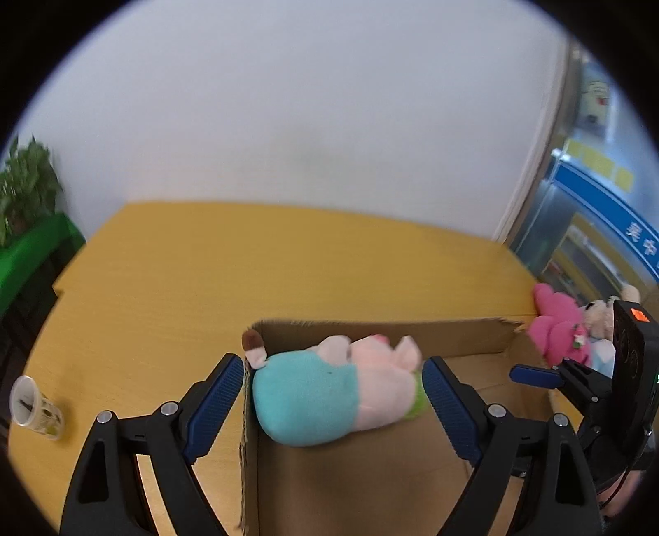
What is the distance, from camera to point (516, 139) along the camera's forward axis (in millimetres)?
585

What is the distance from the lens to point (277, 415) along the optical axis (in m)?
0.199

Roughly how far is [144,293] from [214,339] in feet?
0.572

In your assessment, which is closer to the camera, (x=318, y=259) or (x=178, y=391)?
(x=178, y=391)

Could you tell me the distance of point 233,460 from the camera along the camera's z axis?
0.719 feet

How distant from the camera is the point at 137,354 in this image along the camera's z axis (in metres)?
0.278

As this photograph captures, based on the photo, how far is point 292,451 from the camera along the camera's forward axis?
0.238 metres

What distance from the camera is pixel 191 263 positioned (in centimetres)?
44.1

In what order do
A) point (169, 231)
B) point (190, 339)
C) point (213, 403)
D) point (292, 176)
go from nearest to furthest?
point (213, 403)
point (190, 339)
point (169, 231)
point (292, 176)

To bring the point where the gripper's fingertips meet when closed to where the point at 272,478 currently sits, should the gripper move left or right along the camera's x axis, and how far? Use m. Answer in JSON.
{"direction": "left", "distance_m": 0.063}

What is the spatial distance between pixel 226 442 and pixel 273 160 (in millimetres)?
652

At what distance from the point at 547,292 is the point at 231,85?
99.5cm

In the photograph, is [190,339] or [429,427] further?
[190,339]

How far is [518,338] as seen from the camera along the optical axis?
366 millimetres

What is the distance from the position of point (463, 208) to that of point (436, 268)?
35.1 centimetres

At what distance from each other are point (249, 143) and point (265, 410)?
63.8 centimetres

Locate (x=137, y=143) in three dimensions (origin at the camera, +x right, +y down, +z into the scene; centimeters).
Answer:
(-57.1, -41.6, 49.3)

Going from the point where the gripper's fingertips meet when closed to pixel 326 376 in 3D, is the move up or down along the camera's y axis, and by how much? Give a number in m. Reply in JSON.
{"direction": "down", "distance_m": 0.052}

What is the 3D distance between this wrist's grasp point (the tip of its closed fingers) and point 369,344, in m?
0.146

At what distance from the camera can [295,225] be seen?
0.613m

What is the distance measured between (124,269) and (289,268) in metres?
0.354

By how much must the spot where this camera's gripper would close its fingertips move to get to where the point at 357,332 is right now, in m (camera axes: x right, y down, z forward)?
(0.031, 0.021, 0.162)

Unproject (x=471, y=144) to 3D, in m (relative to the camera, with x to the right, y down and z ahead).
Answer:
(0.440, -0.437, 0.615)

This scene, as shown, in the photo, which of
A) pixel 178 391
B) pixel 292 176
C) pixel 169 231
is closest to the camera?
pixel 178 391

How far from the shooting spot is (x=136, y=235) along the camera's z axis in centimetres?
47.1

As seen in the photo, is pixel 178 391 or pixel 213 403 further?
pixel 178 391

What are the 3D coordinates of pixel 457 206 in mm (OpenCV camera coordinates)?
(438, -270, 769)
